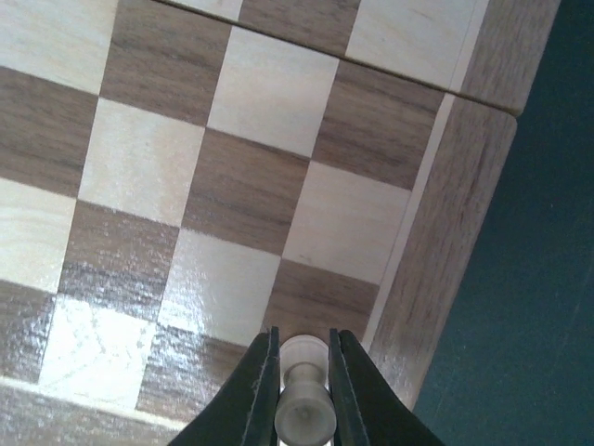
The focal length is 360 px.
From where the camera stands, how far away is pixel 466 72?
0.330 feet

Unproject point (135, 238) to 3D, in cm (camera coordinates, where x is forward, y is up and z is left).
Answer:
(10.5, -0.4, 4.6)

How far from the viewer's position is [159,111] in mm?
100

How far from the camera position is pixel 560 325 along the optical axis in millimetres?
138

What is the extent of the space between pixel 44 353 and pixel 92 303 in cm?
2.2

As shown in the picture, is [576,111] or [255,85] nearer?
[255,85]

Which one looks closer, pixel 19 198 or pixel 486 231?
pixel 19 198

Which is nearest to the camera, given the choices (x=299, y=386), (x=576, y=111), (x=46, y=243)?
(x=299, y=386)

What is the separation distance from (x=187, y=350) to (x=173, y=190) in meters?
0.049

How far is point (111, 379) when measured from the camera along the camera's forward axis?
0.111 metres

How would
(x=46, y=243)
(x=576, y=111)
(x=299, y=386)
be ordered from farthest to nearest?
(x=576, y=111) > (x=46, y=243) > (x=299, y=386)

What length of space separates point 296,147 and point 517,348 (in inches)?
4.57

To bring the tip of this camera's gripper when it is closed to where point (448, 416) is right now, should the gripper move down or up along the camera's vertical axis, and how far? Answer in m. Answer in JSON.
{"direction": "down", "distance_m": 0.042}

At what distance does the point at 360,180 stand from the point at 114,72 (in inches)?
2.93

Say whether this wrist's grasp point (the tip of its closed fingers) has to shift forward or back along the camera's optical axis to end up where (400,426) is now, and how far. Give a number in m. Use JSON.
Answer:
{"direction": "back", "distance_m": 0.044}

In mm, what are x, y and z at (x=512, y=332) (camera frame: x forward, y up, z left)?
(138, -41, -84)

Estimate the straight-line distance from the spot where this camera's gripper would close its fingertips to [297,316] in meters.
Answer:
0.015

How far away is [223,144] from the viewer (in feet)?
0.334

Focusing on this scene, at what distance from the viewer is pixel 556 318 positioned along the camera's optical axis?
137mm

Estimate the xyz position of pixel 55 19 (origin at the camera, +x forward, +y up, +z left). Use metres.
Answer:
(0.096, 0.055, 0.064)

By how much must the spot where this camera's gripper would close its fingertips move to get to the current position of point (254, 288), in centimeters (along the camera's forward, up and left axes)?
(1.2, 1.4, 1.4)

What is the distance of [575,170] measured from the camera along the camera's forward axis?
131mm

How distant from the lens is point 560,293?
13.6 centimetres

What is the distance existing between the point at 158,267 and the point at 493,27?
11.6cm

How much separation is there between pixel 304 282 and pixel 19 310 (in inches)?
3.38

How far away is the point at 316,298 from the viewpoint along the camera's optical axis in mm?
108

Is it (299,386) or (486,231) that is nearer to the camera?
(299,386)
